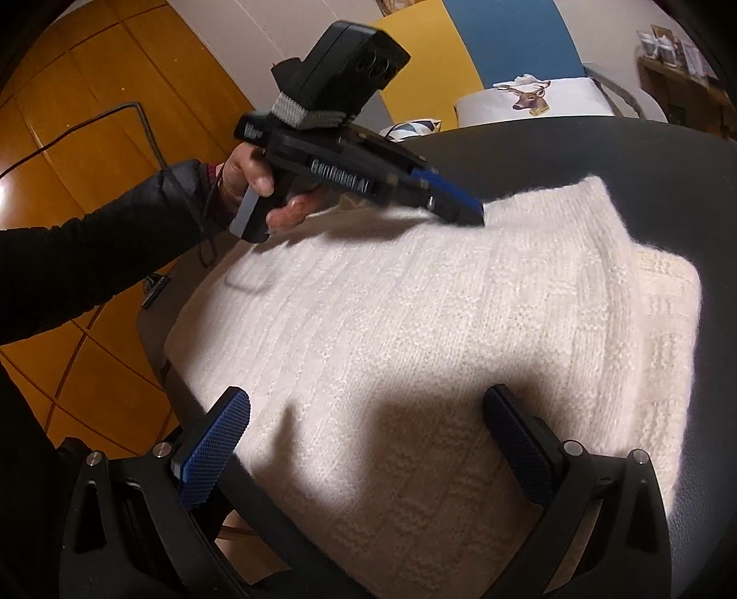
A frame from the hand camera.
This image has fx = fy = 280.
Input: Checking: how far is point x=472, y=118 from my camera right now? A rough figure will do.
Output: 25 inches.
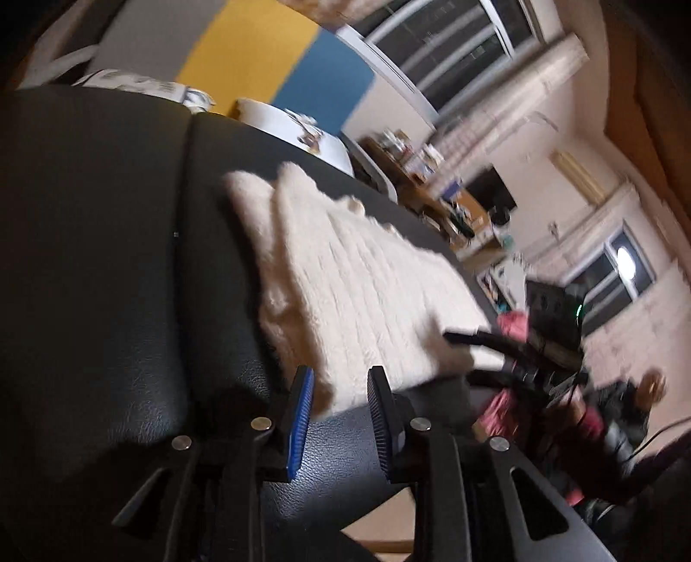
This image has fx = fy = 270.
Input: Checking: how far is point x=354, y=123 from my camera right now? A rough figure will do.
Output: 51 inches.
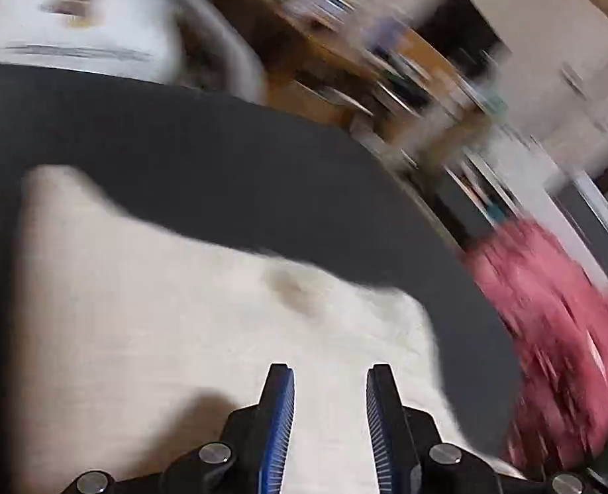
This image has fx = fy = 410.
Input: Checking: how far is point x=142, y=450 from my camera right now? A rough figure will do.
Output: 5 inches.
